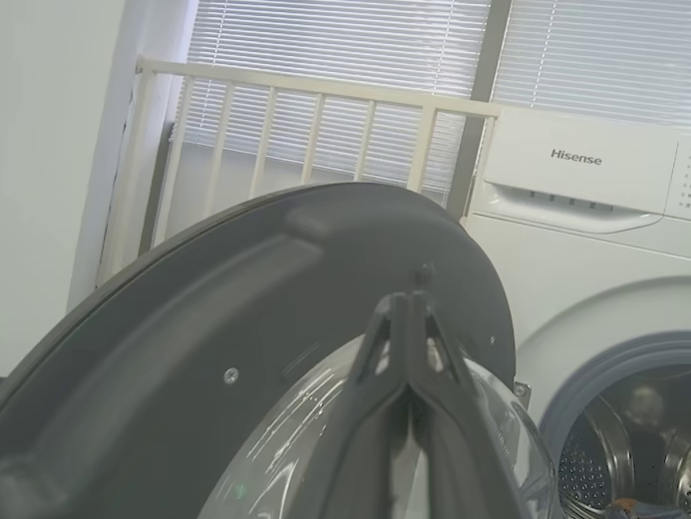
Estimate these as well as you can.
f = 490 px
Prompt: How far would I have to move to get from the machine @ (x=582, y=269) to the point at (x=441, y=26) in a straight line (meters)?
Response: 1.361

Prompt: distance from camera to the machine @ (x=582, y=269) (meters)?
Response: 0.461

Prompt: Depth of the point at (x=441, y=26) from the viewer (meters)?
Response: 1.557

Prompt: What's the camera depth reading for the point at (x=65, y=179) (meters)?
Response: 1.394

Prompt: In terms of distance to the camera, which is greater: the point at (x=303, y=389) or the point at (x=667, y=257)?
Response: point at (x=667, y=257)

